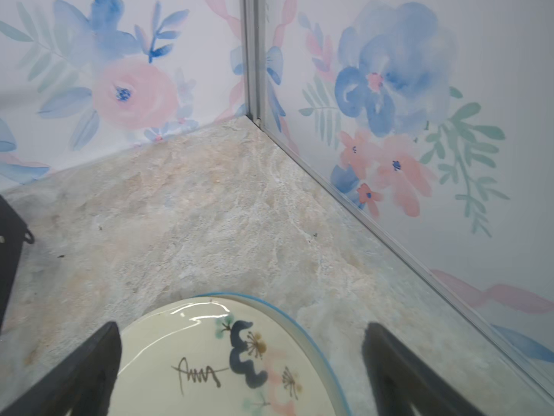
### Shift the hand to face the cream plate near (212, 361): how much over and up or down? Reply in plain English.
The end effector points straight at the cream plate near (212, 361) after shifting 23 mm to the left and 134 mm down.

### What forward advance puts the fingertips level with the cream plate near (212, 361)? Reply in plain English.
The forward distance from the fingertips along the gripper's axis to the cream plate near (212, 361) is 74 mm.

